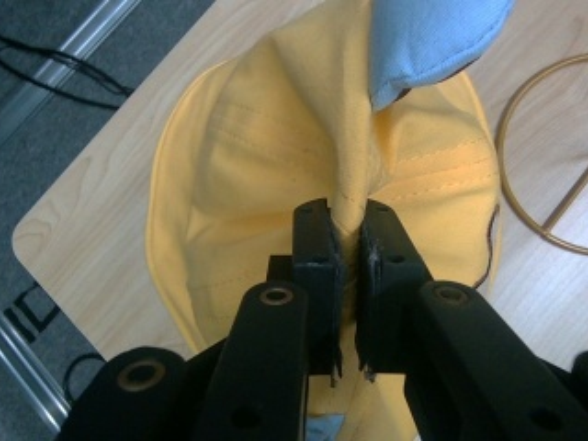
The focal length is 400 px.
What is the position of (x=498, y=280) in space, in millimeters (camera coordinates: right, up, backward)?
(163, -47, -312)

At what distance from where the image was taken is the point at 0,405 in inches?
41.74

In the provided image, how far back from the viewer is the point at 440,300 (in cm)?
7.0

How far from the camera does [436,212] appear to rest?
5.57 inches

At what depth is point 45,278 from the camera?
0.38m

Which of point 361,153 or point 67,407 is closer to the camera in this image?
point 361,153

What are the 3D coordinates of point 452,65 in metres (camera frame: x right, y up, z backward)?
(0.036, 0.035, -0.089)

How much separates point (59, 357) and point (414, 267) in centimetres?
120.4

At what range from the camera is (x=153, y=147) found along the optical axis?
369mm

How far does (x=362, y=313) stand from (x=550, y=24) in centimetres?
35.0

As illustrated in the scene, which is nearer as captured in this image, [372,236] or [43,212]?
[372,236]

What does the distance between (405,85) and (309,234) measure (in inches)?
1.65

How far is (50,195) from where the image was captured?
38.2 cm

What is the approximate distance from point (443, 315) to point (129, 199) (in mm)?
352

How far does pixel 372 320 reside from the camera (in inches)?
3.22

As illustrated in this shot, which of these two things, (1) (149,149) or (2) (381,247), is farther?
(1) (149,149)

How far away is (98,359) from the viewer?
3.371ft
